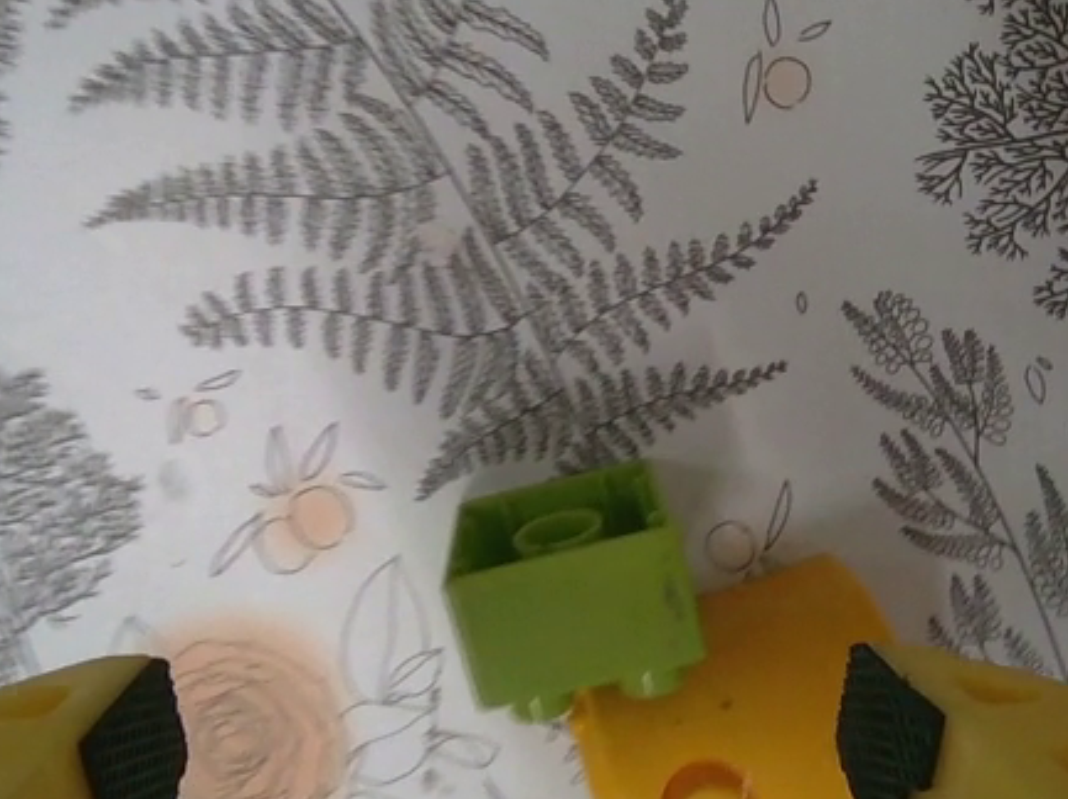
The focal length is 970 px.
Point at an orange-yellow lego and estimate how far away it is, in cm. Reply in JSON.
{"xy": [738, 753], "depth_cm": 13.0}
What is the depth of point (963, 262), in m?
0.148
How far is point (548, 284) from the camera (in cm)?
15.0
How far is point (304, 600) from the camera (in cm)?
15.9
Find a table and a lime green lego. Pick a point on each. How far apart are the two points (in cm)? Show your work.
Table: pixel (72, 109), depth ≈ 14.8 cm
Lime green lego: pixel (570, 593), depth ≈ 12.5 cm
Difference in the image plane ≈ 10.1 cm
Depth difference = 14.8 - 12.5 = 2.3 cm
Straight-line distance = √(difference in the image plane² + depth difference²) = √(10.1² + 2.3²) = 10.4 cm
